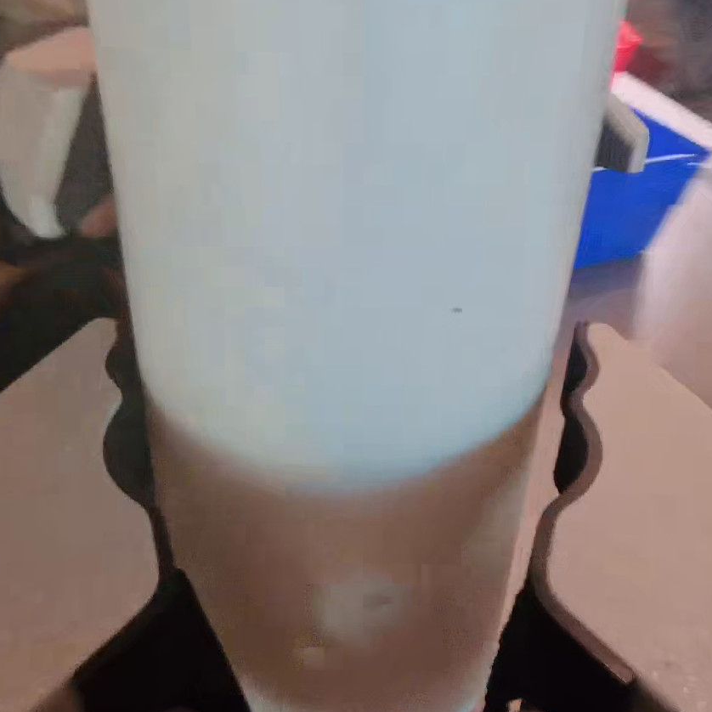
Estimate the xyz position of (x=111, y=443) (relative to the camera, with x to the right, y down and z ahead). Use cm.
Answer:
(-3.4, 1.2, 9.4)

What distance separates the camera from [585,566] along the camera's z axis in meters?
0.076

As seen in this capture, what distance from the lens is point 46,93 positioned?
9.6 cm

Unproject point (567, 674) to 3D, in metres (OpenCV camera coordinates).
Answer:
(0.022, 0.033, 0.070)

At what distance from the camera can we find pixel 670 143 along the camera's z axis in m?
0.609

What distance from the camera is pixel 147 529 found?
3.14 inches

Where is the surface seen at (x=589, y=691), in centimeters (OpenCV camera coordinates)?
(2.3, 3.3, 6.8)

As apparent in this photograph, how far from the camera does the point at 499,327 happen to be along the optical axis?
3.55 inches

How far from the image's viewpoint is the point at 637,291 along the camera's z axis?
22.88 inches

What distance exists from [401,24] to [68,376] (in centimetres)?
7.1

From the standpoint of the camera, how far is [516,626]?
0.656 ft

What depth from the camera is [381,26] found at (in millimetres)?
68

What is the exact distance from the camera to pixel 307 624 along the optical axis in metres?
0.109
